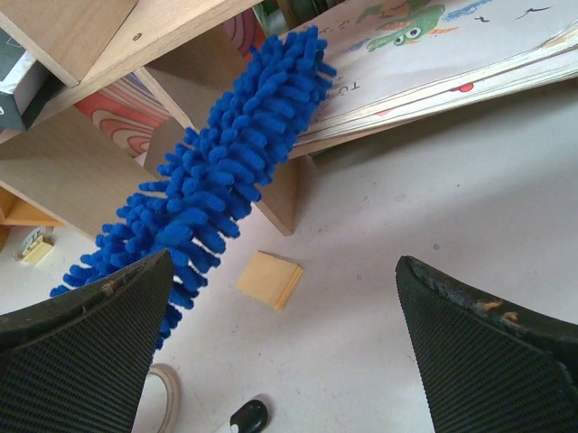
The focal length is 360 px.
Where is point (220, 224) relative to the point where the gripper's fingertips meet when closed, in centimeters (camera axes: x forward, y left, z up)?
(6.3, 3.8, 1.5)

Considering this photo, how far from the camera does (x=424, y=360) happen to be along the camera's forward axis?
0.395ft

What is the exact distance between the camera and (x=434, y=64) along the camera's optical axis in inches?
10.15

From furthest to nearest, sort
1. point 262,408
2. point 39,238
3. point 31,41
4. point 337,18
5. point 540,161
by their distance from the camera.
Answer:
point 39,238 > point 337,18 > point 540,161 > point 262,408 > point 31,41

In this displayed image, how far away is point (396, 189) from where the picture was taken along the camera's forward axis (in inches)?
15.29

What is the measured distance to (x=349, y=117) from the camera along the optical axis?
0.918 ft

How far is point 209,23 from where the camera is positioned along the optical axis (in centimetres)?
22.8

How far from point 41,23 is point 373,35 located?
261mm

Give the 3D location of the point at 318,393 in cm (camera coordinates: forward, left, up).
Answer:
(30.7, -2.6, -15.0)

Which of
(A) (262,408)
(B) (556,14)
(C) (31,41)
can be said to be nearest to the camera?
(B) (556,14)

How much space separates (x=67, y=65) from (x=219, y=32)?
0.507 ft

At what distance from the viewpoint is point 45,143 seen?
425mm

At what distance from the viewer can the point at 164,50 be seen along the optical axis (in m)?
0.24

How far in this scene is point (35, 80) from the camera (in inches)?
10.28

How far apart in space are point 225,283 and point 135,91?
479mm

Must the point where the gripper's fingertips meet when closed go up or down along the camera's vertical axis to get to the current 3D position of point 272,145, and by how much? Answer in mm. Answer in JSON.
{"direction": "up", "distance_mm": 66}

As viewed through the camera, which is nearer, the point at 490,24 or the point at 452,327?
the point at 452,327

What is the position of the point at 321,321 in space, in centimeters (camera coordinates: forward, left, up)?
(34.4, -3.2, -9.8)

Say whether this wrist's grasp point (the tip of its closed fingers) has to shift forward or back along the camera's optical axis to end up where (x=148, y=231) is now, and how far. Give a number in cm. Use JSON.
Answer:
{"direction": "forward", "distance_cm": 5.8}

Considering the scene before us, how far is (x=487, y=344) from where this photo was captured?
0.08m

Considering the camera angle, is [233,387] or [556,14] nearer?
[556,14]

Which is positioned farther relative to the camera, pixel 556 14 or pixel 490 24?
pixel 490 24

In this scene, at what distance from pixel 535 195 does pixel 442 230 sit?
3.25 inches

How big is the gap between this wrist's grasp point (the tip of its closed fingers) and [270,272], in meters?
0.25

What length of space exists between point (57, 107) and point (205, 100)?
120mm

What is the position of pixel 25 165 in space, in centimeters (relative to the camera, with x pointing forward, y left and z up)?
(40.3, 29.8, 6.2)

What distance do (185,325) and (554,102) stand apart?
46.4 cm
